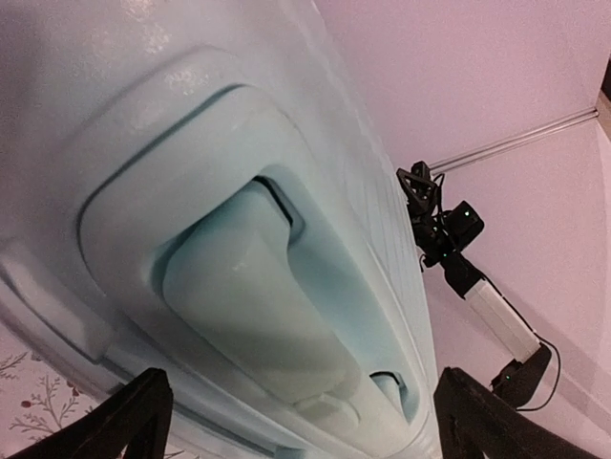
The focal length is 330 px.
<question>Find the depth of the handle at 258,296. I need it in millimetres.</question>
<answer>77 millimetres</answer>
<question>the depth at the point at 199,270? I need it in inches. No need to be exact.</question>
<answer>3 inches</answer>
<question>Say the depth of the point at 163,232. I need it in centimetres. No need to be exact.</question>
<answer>7 centimetres</answer>
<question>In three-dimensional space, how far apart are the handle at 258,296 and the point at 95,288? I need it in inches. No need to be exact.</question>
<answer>2 inches</answer>
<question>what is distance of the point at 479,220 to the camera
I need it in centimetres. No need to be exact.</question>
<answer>53 centimetres</answer>
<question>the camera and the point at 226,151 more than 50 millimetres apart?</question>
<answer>Yes</answer>
